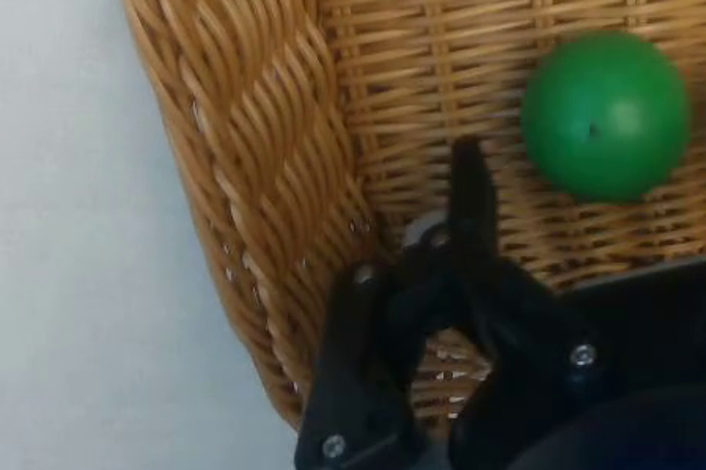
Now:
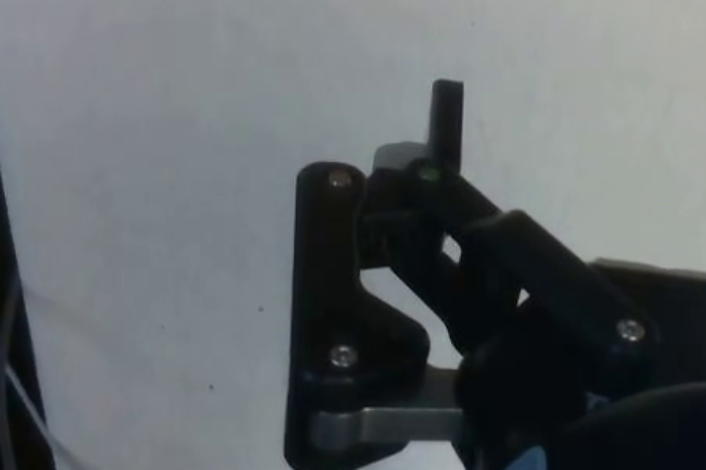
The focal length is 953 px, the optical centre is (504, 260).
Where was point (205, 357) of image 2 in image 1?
out of view
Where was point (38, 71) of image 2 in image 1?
out of view
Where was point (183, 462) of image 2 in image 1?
out of view
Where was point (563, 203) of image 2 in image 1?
out of view
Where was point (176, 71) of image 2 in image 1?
out of view
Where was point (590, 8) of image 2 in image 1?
out of view
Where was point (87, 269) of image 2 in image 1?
out of view
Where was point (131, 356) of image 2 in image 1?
out of view
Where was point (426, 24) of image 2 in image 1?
out of view
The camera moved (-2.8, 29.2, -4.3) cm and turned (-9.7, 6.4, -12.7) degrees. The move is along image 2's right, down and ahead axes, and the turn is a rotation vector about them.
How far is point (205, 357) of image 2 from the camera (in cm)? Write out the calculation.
Same point in image 1: out of view, so can't triangulate
Estimated depth ≈ 67.3 cm
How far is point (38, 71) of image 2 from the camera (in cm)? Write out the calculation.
Same point in image 1: out of view, so can't triangulate
Estimated depth ≈ 54.5 cm
